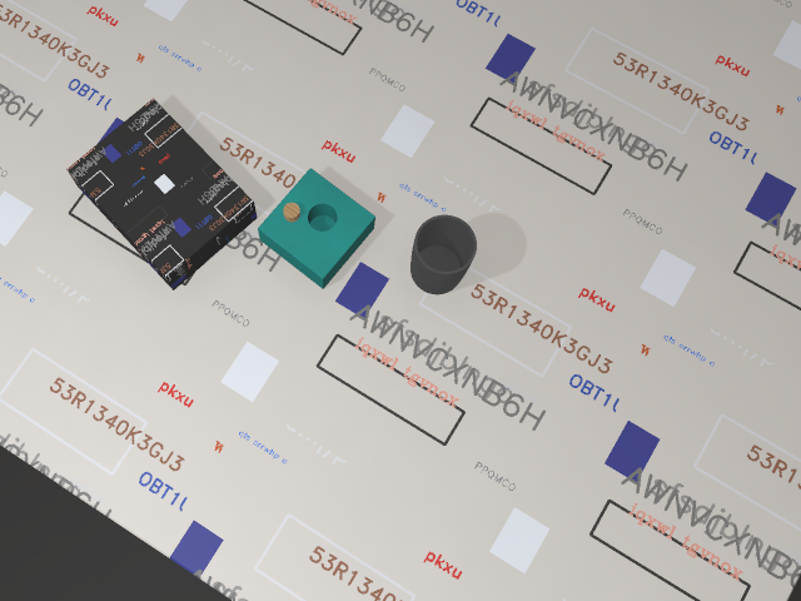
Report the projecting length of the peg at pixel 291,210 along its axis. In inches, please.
0.5
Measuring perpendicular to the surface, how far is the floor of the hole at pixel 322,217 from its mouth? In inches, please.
1.4
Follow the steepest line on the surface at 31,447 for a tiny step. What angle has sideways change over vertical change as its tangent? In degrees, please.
90
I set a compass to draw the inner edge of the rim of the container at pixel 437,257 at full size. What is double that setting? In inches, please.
2.2
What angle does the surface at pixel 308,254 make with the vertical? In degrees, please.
90
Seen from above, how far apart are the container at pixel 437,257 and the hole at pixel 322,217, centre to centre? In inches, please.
5.1
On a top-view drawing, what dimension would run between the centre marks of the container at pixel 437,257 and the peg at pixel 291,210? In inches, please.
6.3
